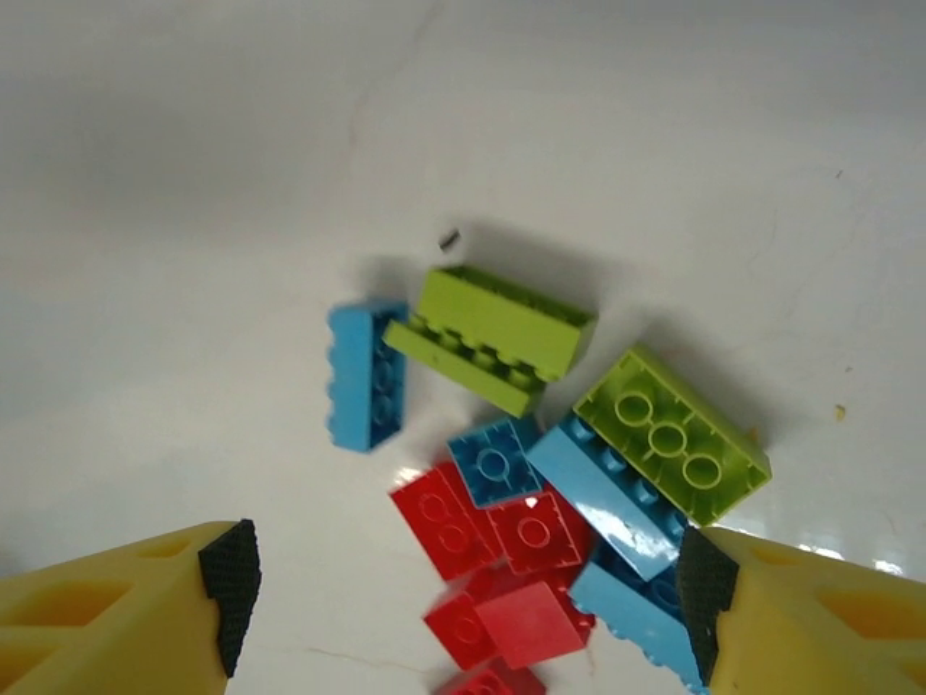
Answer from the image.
Operator: you're the gripper. is the loose legos near column 499, row 464 less than 6 cm from your fingertips? Answer yes or no.
Robot: No
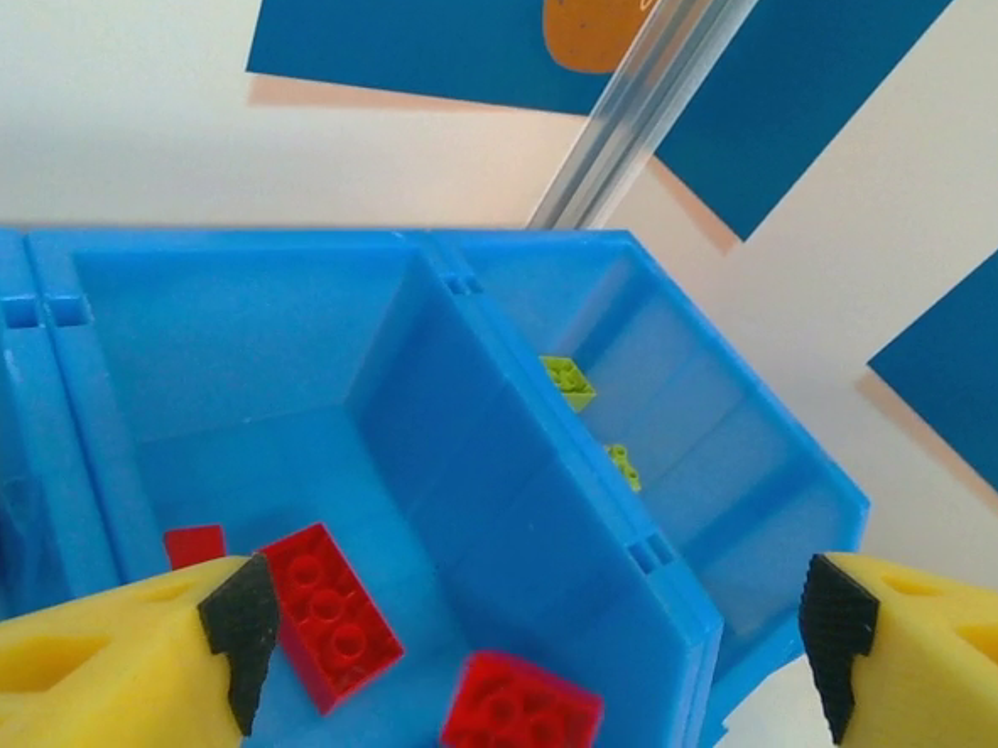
Operator: you're the gripper. is the metal post less than 60 cm from your fingertips? Answer yes or no.
Robot: Yes
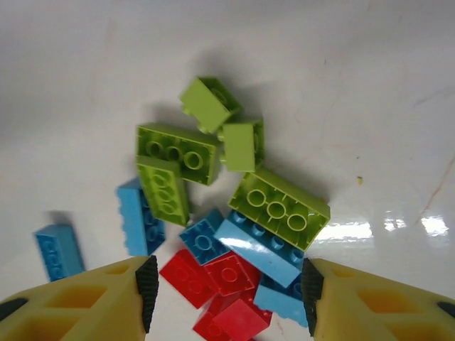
Operator: you're the gripper. is the small green brick near column 208, row 102 less than 7.2 cm from your fingertips? Answer yes or no.
Robot: No
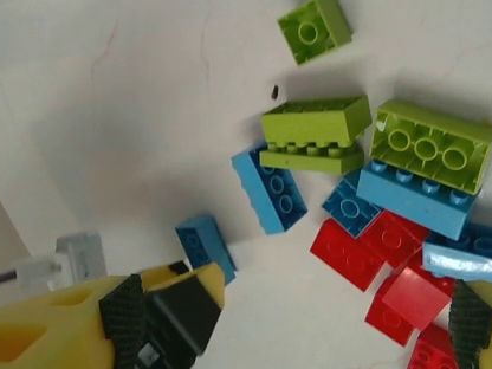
Operator: you're the gripper. is the small lime brick near column 316, row 28 less than 35 cm from your fingertips? Answer yes or no.
Robot: Yes
